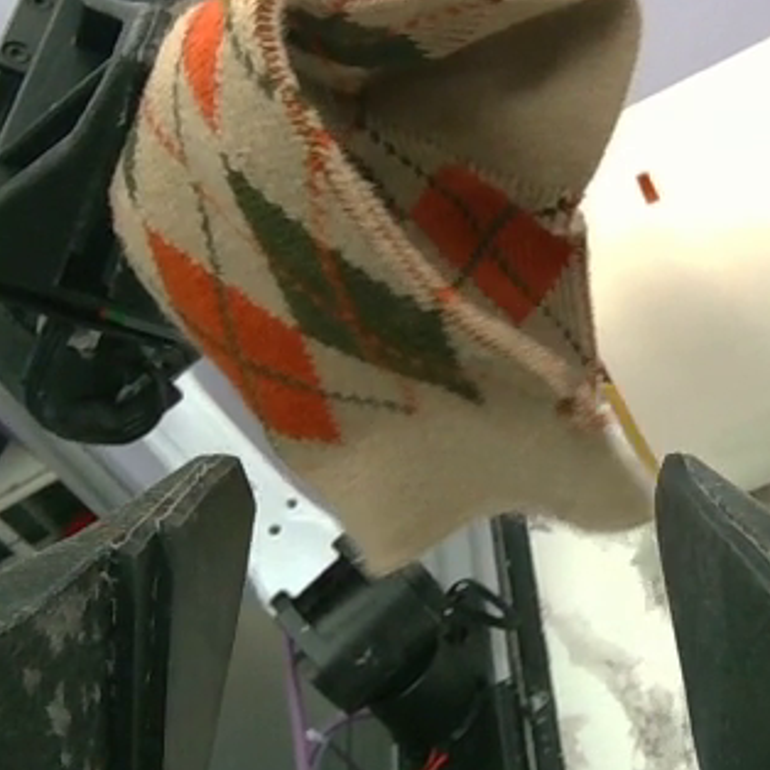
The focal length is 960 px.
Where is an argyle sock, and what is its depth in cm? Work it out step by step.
Pixel: (398, 131)
Edge pixels: (134, 269), (586, 260)
Apparent size = √((586 − 134)² + (269 − 260)²) = 452 px
Physical size ≈ 7.7 cm
Depth = focal length × physical size / apparent size = 960 × 7.7 / 452 = 16.4 cm
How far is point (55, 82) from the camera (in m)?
0.22
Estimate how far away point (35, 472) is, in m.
2.54
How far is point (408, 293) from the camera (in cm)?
13.8
